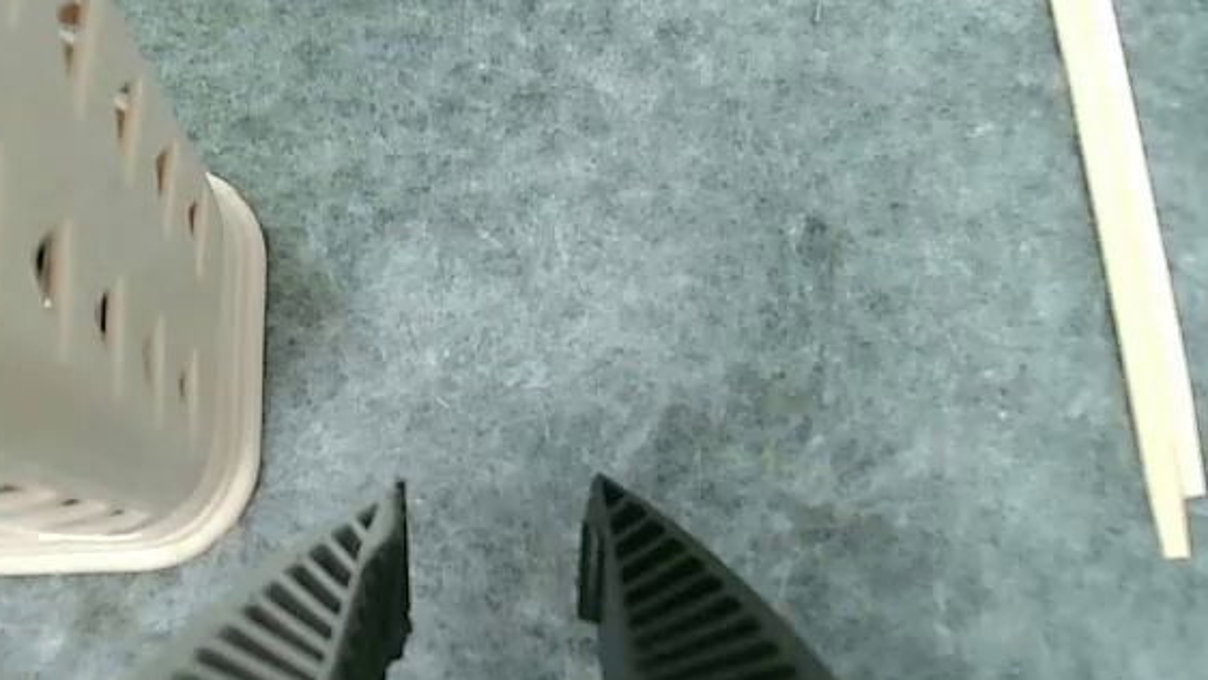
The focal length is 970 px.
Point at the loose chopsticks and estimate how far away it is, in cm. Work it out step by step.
Pixel: (1123, 209)
Edges: (1091, 204), (1152, 191)
Size in pixels = √((1152 - 1091)² + (204 - 191)²) = 62 px
Physical size ≈ 1.1 cm
Distance = focal length · physical size / size in pixels = 970 · 1.1 / 62 = 17.2 cm
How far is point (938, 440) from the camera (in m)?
0.165
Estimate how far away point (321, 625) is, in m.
0.098
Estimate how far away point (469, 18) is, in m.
0.184
